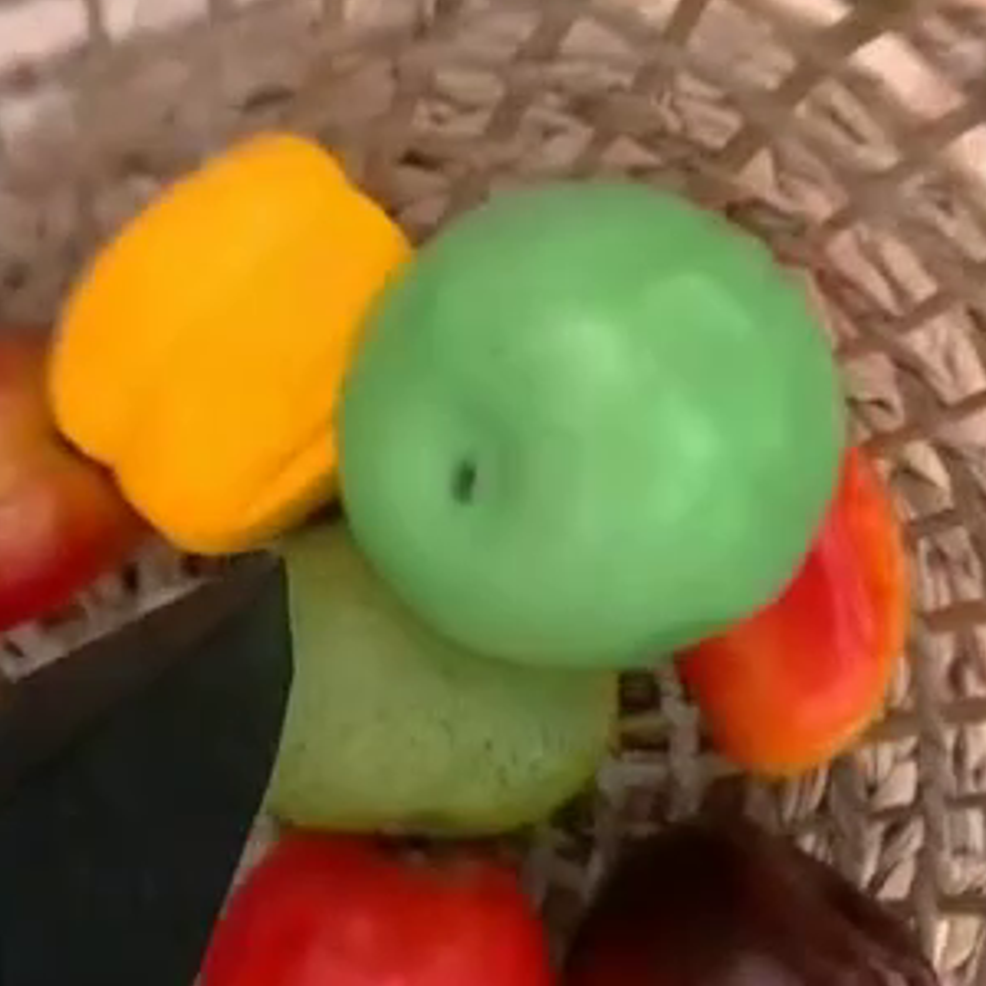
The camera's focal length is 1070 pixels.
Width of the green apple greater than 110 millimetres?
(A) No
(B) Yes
A
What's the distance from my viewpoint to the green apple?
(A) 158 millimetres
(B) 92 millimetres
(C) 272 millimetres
A
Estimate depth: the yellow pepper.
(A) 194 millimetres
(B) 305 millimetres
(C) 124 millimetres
A
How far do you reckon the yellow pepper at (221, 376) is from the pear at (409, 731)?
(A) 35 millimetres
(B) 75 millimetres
B
